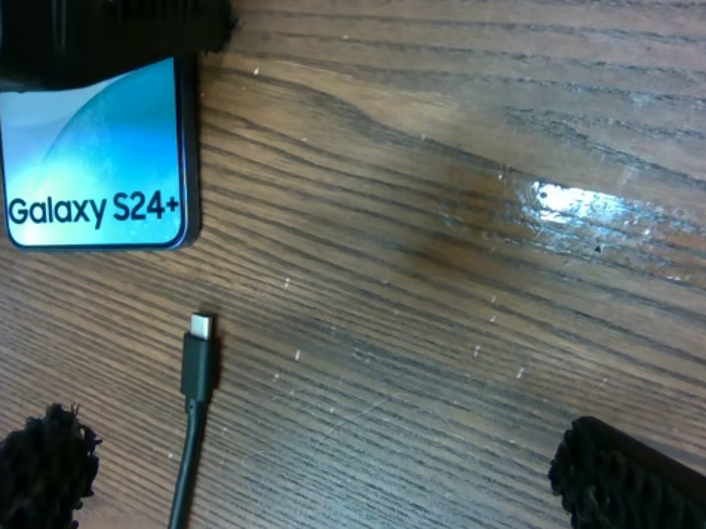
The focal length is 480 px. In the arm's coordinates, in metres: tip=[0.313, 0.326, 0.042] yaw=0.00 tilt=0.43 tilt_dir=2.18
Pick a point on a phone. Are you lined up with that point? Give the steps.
Phone: at (97, 140)
Where the gripper would land: (378, 366)
Error right in the image ≈ -0.091 m
Error up in the image ≈ 0.068 m
Image right, in the arm's axes = (cos(yaw), sin(yaw)) = (cos(0.00), sin(0.00)) = (1.000, 0.000)
Image up, in the arm's axes = (-sin(yaw), cos(yaw)) = (0.000, 1.000)
Move = error right × image right + error up × image up = -0.091 × (1.000, 0.000) + 0.068 × (0.000, 1.000) = (-0.091, 0.068) m
New position = tip + move = (0.313, 0.326) + (-0.091, 0.068) = (0.222, 0.394) m
Length of the move = √((-0.091)² + 0.068²) = 0.114 m
Lined up (within 0.02 m)? 0.114 ≥ 0.02, so no
